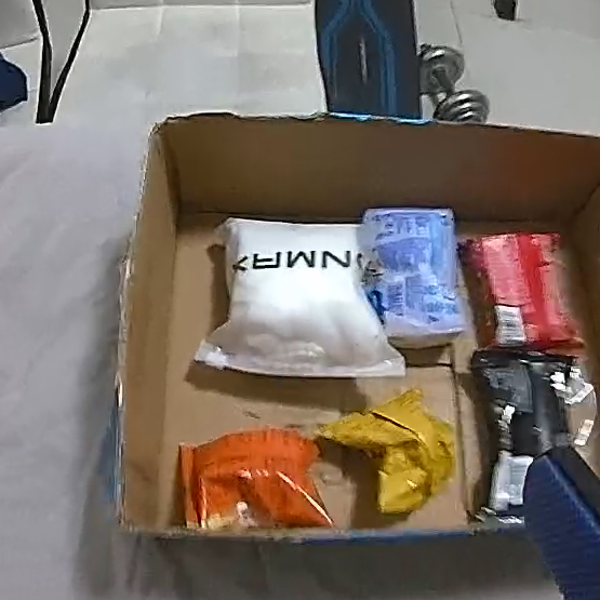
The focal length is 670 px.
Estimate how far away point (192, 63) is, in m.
1.03
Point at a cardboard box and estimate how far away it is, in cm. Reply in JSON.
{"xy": [208, 165], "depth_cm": 45.4}
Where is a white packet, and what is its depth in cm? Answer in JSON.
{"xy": [304, 317], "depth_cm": 40.3}
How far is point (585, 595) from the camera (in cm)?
8.5
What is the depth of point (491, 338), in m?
0.44
